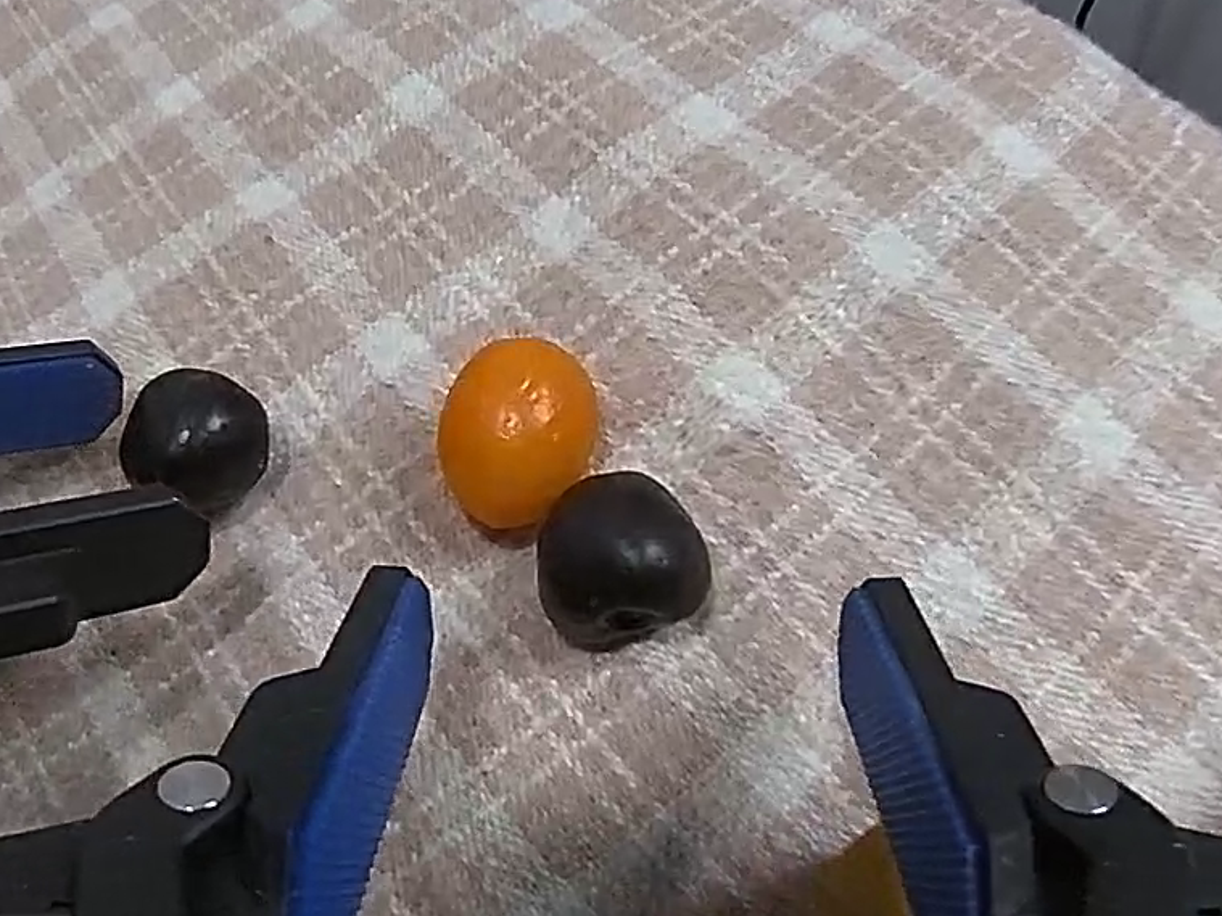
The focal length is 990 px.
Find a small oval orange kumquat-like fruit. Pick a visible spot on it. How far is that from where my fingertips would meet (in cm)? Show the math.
Where the fingertips would meet: pixel (634, 618), depth ≈ 12.9 cm
Small oval orange kumquat-like fruit: pixel (524, 408), depth ≈ 14.3 cm
Ahead = object depth - fingertip depth = 14.3 - 12.9 = 1.4 cm
Right of the fingertips ≈ -1.6 cm
Down from the fingertips ≈ -2.7 cm
Total distance = √(ahead² + right² + down²) = √(1.4² + (-1.6)² + (-2.7)²) = 3.4 cm
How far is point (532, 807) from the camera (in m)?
0.13
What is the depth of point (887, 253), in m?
0.17
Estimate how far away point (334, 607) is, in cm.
14.7
